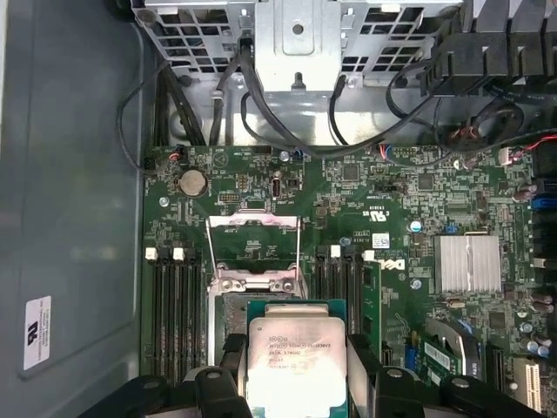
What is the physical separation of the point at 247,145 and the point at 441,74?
5.62 inches

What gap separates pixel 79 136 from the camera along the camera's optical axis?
187mm

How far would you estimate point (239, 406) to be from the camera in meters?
0.091

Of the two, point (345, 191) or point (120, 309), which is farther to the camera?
point (345, 191)

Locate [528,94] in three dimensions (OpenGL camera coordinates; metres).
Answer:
(0.149, 0.070, -0.201)

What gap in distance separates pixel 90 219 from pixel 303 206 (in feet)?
0.480

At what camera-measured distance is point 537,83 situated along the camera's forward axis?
204 millimetres

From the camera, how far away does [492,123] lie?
0.268m

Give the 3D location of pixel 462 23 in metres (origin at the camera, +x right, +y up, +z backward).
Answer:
(0.109, 0.110, -0.199)

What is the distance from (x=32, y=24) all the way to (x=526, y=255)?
337mm

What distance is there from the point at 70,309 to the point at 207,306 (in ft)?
0.333

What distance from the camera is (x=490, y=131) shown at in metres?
0.269

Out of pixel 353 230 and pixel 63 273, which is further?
pixel 353 230

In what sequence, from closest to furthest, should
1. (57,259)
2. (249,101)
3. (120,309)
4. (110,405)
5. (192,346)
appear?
(110,405) → (57,259) → (120,309) → (192,346) → (249,101)

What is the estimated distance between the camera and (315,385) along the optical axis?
0.151 meters

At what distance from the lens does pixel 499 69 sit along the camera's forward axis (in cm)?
19.7

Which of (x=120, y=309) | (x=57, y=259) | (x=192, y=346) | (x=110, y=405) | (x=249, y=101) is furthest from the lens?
(x=249, y=101)

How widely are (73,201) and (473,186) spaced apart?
0.275m

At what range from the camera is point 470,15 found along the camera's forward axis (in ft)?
0.646

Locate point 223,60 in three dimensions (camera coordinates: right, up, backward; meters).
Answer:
(-0.041, 0.116, -0.262)

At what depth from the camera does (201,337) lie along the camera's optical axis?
10.36 inches

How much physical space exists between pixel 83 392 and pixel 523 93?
310mm

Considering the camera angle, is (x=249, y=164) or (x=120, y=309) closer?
(x=120, y=309)
